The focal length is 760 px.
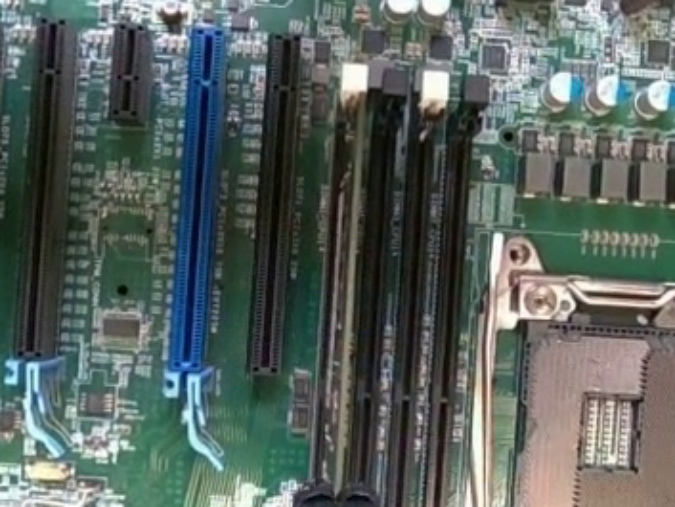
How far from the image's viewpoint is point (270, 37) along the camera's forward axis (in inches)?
7.94

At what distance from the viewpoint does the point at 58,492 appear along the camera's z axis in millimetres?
195

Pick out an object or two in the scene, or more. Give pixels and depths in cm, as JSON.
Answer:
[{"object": "empty processor socket", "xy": [612, 431], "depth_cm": 20.9}, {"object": "thin strip", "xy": [335, 276], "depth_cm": 20.5}]

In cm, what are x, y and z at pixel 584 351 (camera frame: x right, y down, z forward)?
(6.7, 2.7, 21.0)

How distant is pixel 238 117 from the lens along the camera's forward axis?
8.17 inches

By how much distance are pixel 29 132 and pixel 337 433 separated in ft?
0.379

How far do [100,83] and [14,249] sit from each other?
0.051 metres

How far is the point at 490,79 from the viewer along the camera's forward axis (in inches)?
8.46

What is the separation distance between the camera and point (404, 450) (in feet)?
0.664

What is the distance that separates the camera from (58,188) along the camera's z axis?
197 mm

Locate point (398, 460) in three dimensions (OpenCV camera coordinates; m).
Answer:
(0.016, 0.056, 0.202)

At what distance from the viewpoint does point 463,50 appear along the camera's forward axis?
8.46 inches

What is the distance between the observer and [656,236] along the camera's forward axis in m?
0.216

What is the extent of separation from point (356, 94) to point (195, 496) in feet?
0.375

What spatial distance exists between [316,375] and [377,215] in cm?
4.7
